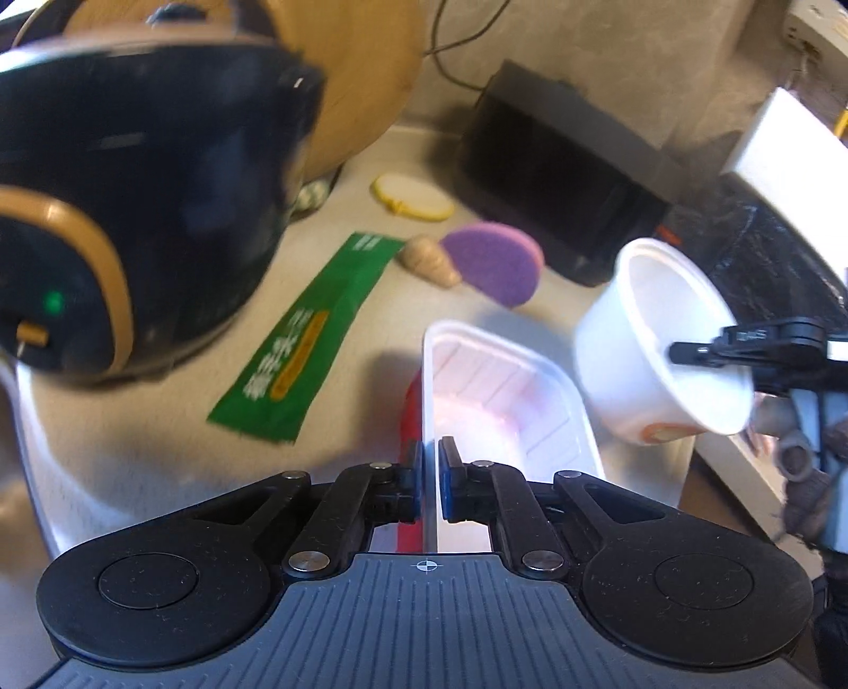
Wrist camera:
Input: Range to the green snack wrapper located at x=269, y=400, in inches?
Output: roughly 8.5 inches
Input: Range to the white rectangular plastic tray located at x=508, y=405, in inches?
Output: roughly 9.3 inches
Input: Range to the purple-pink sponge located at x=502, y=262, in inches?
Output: roughly 14.7 inches
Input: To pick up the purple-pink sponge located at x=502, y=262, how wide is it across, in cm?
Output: roughly 9.7 centimetres
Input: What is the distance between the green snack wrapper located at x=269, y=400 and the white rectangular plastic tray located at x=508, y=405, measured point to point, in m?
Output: roughly 0.142 metres
